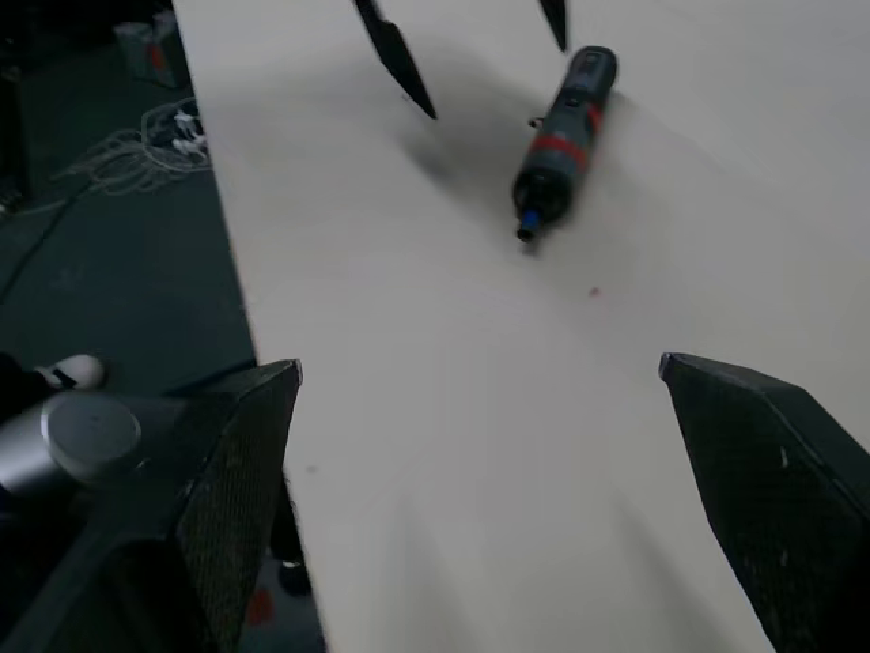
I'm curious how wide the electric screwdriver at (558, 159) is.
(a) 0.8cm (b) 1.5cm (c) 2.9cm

(c)

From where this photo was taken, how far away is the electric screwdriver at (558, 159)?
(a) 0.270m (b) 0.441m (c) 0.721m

(a)

